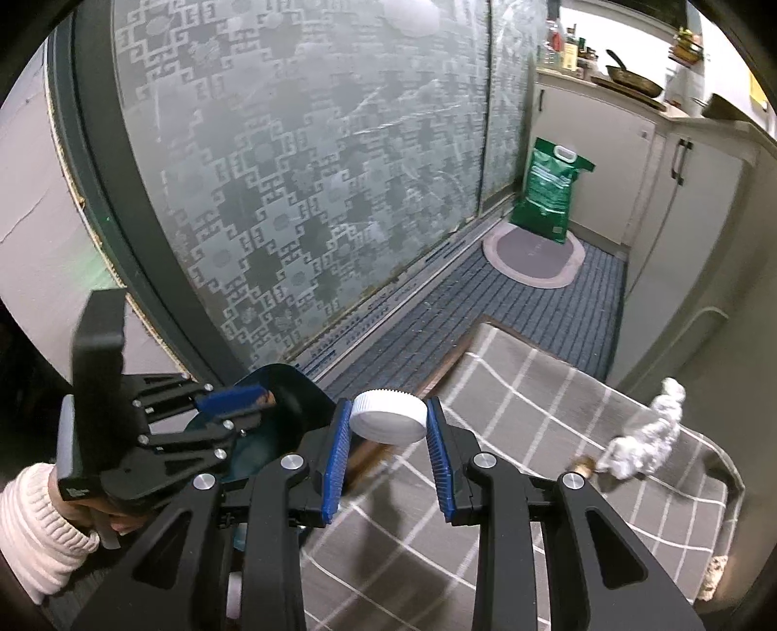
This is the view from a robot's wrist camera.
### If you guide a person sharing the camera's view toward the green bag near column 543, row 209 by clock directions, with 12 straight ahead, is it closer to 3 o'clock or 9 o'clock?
3 o'clock.

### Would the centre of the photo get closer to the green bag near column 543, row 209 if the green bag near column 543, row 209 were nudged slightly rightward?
No.

